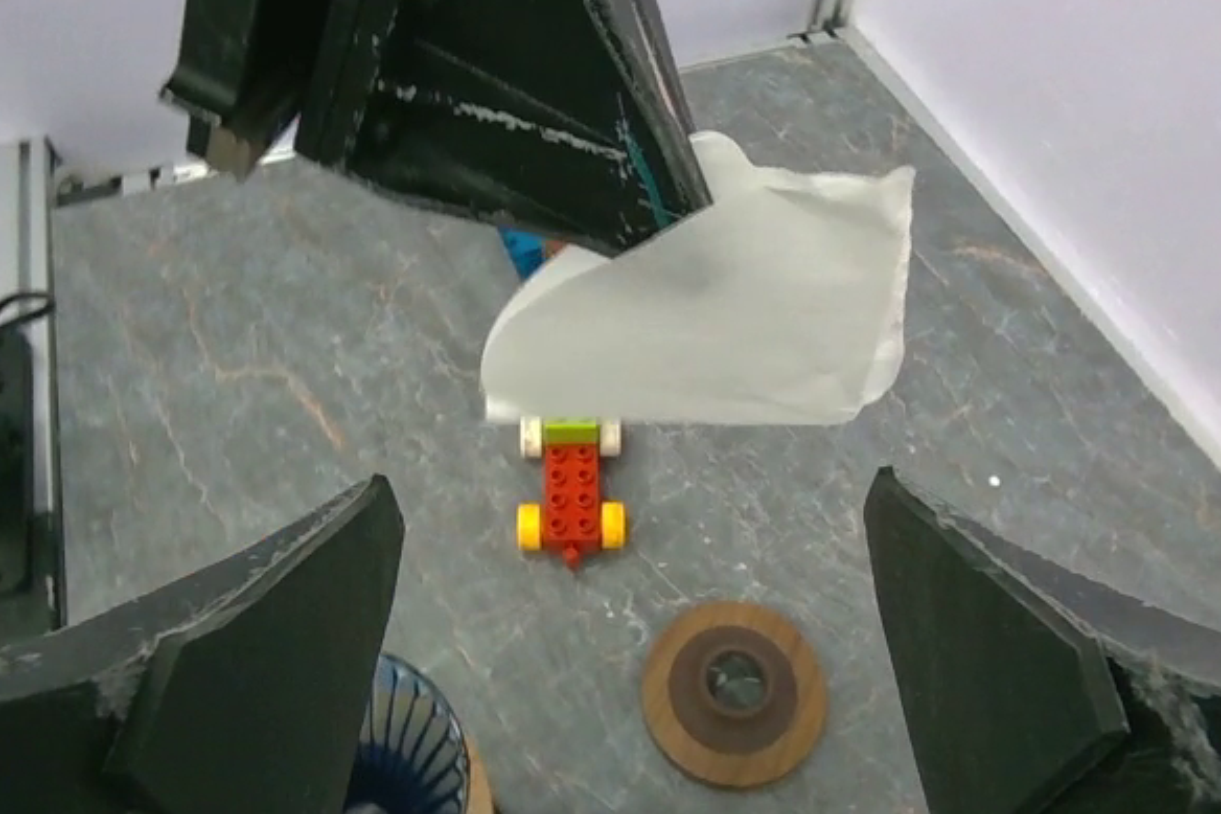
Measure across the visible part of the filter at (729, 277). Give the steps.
Actual size ≈ 8.1 cm
Edge pixels: (533, 274), (908, 281)
Apparent size = √((908 - 533)² + (281 - 274)²) = 375 px
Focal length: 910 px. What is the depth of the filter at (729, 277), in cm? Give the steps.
Depth = focal length · actual size / apparent size = 910 · 8.1 / 375 = 19.7 cm
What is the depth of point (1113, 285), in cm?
67.0
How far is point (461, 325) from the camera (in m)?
0.64
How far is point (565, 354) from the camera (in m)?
0.20
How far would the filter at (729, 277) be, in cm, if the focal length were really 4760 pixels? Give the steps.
Depth = focal length · actual size / apparent size = 4760 · 8.1 / 375 = 102.8 cm
